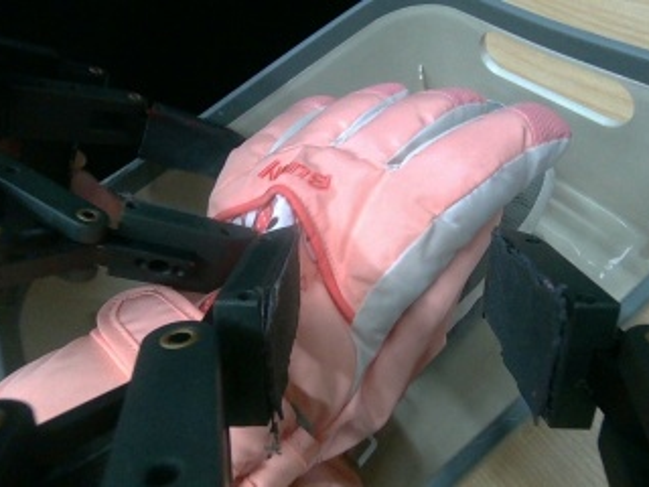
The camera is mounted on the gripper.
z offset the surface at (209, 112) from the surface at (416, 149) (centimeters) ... 9.1
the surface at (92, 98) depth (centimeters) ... 16.5
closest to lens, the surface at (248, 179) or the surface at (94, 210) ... surface at (94, 210)
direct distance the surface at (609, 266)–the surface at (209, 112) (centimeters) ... 21.0
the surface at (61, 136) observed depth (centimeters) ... 16.6
